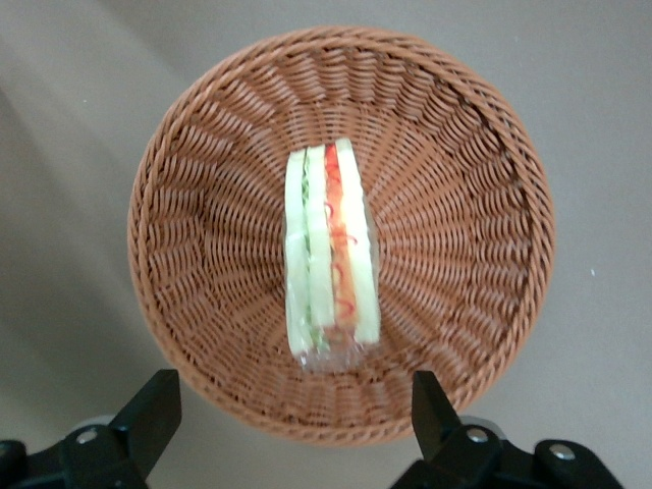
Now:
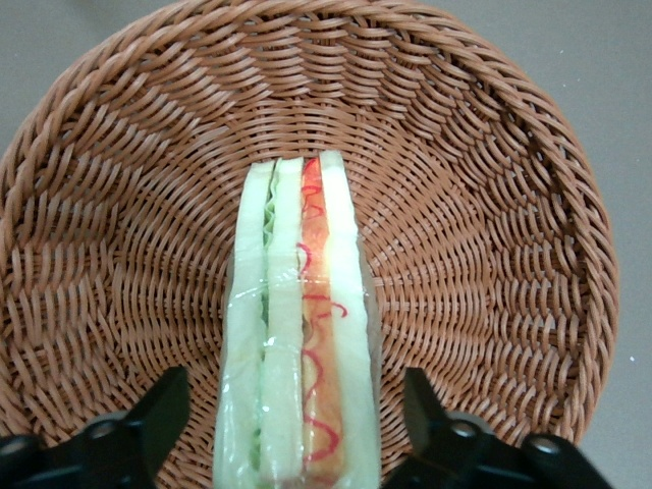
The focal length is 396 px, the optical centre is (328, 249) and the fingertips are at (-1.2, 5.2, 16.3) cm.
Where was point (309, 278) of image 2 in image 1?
[333, 223]
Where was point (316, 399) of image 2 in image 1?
[340, 289]
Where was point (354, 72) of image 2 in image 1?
[355, 81]
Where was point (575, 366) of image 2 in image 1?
[526, 272]
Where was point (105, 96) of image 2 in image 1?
[194, 120]
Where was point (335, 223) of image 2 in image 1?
[347, 187]
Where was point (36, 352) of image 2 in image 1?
[167, 289]
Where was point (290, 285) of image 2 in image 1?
[322, 228]
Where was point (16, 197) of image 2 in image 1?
[149, 190]
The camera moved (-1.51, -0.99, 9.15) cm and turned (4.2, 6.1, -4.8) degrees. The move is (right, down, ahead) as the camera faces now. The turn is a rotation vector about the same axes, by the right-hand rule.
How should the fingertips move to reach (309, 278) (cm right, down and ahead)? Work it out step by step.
Match in image 1: (333, 223)
Lens distortion: small
With the camera's turn undone = (333, 223) rotated by (-4.2, -6.1, 4.8) degrees = (292, 251)
Parallax in y = 251 - 278 = -27 px
Pixels from centre = 251 - 249 = 2 px
Depth = (focal length * move down - pixels from centre * move ahead) / parallax = (396 * (-0.99) - 2 * 9.15) / (-27) = (-392.04 - 18.3) / (-27) = -410.34 / (-27) = 15.2 cm
Right of the camera = (x - centre x) * depth / focal length = (309 - 328) * 15.2 / 396 = -0.7 cm
Down from the camera = (y - centre y) * depth / focal length = (278 - 249) * 15.2 / 396 = 1.1 cm
From the fingertips = (right, down, depth) - fingertips = (-0.7, 1.1, 15.2) - (-1.2, 5.2, 16.3) = (0.5, -4.1, -1.1) cm
Would closing now pinch that exact spot? no
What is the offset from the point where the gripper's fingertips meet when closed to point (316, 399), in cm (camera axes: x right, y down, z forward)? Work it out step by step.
Match in image 1: (340, 289)
Lens distortion: small
With the camera's turn undone = (340, 289) rotated by (-4.2, -6.1, 4.8) degrees = (293, 318)
Parallax in y = 318 - 399 = -81 px
Pixels from centre = 318 - 249 = 69 px
Depth = (focal length * move down - pixels from centre * move ahead) / parallax = (396 * (-0.99) - 69 * 9.15) / (-81) = (-392.04 - 631.35) / (-81) = -1023.39 / (-81) = 12.6 cm
Right of the camera = (x - centre x) * depth / focal length = (316 - 328) * 12.6 / 396 = -0.4 cm
Down from the camera = (y - centre y) * depth / focal length = (399 - 249) * 12.6 / 396 = 4.8 cm
From the fingertips = (right, down, depth) - fingertips = (-0.4, 4.8, 12.6) - (-1.2, 5.2, 16.3) = (0.8, -0.4, -3.7) cm
Would closing now pinch that exact spot? maybe
